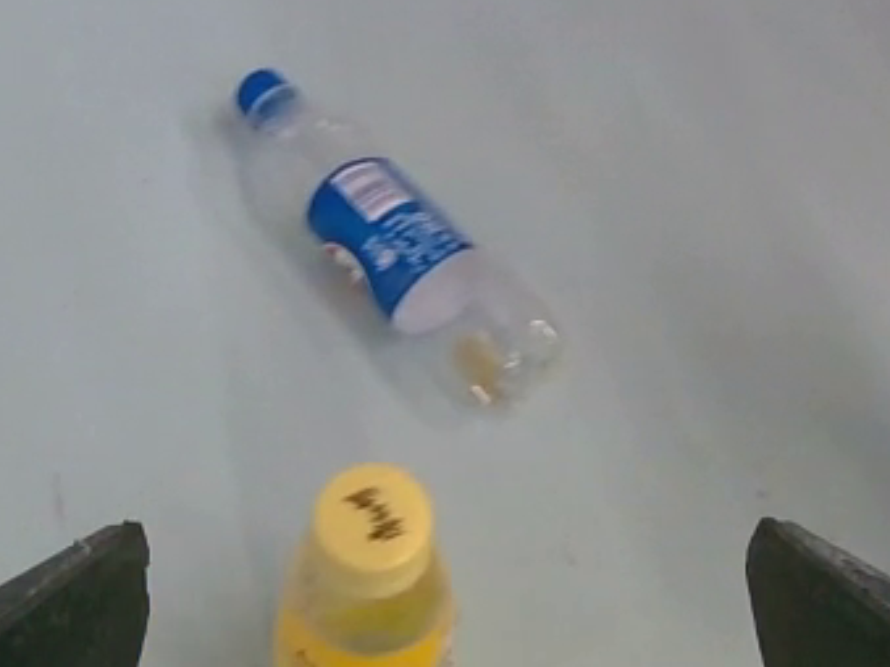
The approach depth from the fingertips to the yellow bottle at column 366, row 615 is about 2 inches.
I need to move sideways to line up with the yellow bottle at column 366, row 615, and the move is 1 inch to the left.
To center on the yellow cap at column 374, row 518, the arm must translate left.
